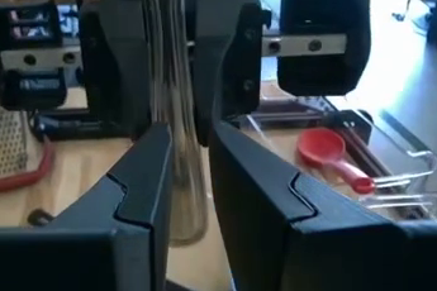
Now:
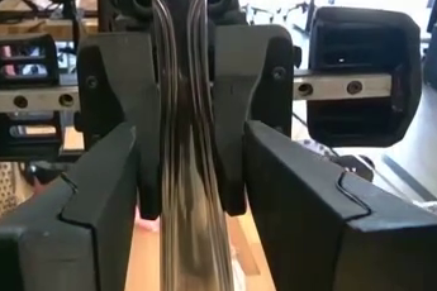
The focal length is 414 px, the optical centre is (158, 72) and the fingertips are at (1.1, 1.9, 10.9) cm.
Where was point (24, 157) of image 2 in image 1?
[32, 108]
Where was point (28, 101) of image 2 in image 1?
[36, 59]
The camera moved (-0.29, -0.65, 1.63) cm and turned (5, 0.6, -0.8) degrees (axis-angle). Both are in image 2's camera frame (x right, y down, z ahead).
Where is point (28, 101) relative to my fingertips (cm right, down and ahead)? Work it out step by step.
Same point in image 1: (36, 59)
Lens distortion: small
Corrected for the turn = (36, 59) rotated by (-5, -0.6, 0.8) degrees = (31, 93)
Parallax in y = 93 − 101 = -8 px, too small to triangulate
Depth ≈ 17.9 cm
Right of the camera = (x − centre x) × depth ÷ focal length = (28 − 158) × 17.9 ÷ 414 = -5.6 cm
Down from the camera = (y − centre y) × depth ÷ focal length = (101 − 72) × 17.9 ÷ 414 = 1.3 cm
Offset = (right, down, depth) − fingertips = (-5.6, 1.3, 17.9) − (1.1, 1.9, 10.9) = (-6.7, -0.6, 7.0) cm
Between the fingers? no
